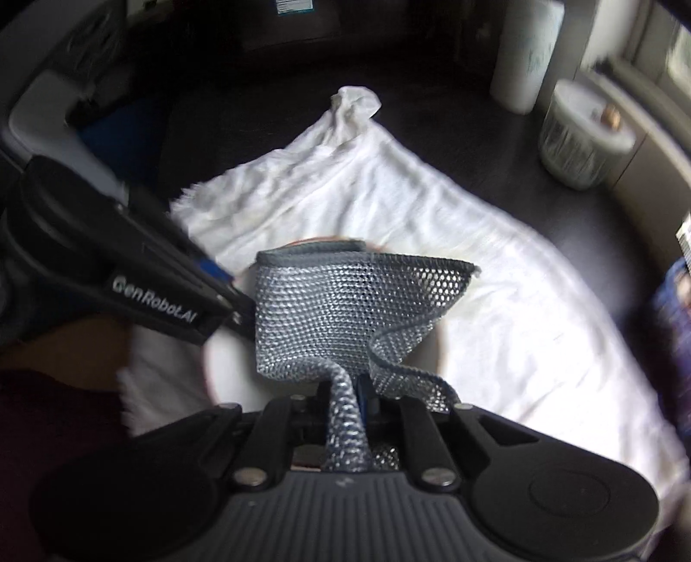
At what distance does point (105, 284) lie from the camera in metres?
0.065

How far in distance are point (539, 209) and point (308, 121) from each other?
25.4 cm

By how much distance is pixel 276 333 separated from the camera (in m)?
0.127

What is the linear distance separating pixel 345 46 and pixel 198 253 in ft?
1.255

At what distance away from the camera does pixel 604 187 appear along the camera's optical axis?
267 mm

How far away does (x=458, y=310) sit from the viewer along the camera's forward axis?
0.211 m

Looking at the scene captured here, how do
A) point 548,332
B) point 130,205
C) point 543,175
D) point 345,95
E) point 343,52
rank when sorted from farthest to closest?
point 343,52
point 345,95
point 543,175
point 548,332
point 130,205

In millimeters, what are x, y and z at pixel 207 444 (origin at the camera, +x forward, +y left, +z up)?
(63, 31, -32)

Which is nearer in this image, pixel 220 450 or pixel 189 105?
pixel 220 450

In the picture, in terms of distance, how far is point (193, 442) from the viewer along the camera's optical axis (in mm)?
63

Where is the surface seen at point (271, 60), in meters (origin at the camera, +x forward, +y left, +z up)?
(0.337, 0.101, 0.331)

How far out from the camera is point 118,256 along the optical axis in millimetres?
62

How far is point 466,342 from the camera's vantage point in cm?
20.2

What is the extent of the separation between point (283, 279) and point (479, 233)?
17.7cm

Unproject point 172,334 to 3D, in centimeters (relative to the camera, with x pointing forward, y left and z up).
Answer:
(9.2, 5.6, -1.0)

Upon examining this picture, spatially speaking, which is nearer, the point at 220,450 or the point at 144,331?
the point at 220,450

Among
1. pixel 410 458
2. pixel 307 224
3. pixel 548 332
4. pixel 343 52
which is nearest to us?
pixel 410 458

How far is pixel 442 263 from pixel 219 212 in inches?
8.20

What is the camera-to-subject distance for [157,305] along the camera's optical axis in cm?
8.1

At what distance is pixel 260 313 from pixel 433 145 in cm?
26.0

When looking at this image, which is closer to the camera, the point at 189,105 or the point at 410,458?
the point at 410,458

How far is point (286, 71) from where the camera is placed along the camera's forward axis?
1.205 ft

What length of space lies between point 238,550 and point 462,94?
464mm
